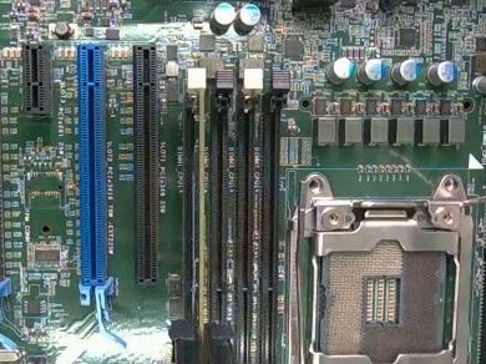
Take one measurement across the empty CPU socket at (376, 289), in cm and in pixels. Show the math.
Actual span ~ 6.7 cm
Opposite edges: (311, 287), (469, 293)
Span in pixels = sqrt((469 - 311)**2 + (293 - 287)**2) = 158 px
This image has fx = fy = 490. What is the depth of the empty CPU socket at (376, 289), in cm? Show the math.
Depth = focal length * actual span / span in pixels = 490 * 6.7 / 158 = 20.8 cm
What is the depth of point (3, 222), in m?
0.19
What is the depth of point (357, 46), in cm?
19.4
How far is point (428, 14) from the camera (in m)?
0.20
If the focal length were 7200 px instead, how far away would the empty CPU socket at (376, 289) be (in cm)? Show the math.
Depth = focal length * actual span / span in pixels = 7200 * 6.7 / 158 = 305.3 cm
